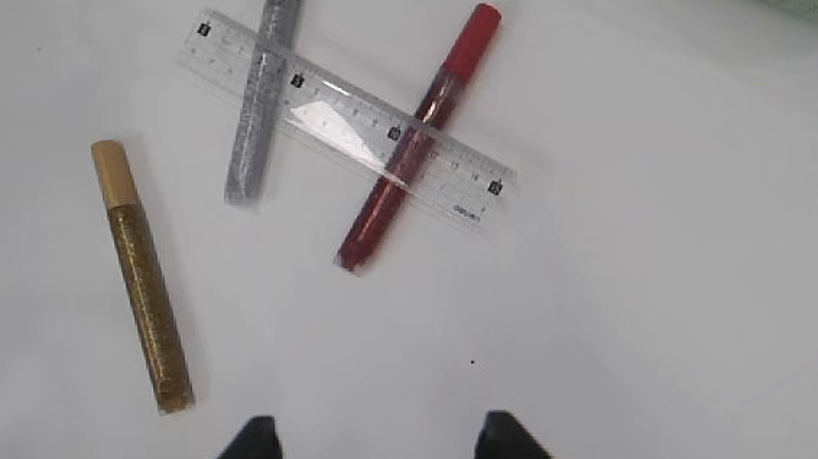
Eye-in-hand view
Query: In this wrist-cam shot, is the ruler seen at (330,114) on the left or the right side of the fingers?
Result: Left.
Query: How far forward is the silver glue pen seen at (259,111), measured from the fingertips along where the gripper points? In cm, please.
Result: 22.5 centimeters.
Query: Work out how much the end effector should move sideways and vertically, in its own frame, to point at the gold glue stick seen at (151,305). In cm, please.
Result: 9.8 centimeters left / 6.9 centimeters down.
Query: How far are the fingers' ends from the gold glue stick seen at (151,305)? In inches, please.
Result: 9.0 inches.
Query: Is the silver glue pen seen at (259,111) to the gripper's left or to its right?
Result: Left.
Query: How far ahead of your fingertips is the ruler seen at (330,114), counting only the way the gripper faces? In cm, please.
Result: 21.8 centimeters.
